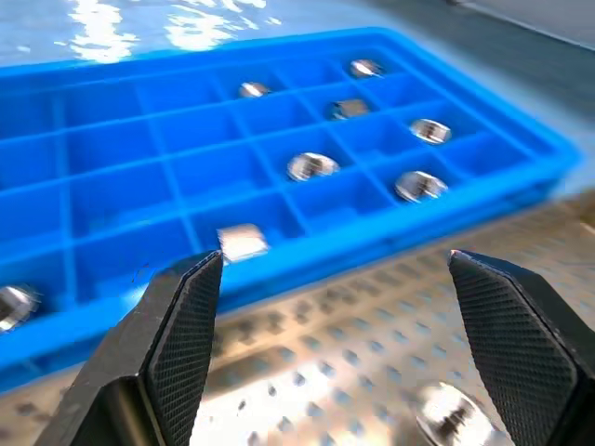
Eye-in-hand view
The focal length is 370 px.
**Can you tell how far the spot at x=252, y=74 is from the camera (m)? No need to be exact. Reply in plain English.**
The distance from the camera to the spot at x=252, y=74 is 0.31 m.

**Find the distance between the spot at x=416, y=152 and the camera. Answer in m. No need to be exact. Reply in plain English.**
Looking through the camera, the spot at x=416, y=152 is about 0.25 m away.

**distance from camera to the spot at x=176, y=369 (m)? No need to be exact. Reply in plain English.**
Along the camera's viewing axis, the spot at x=176, y=369 is 0.07 m out.

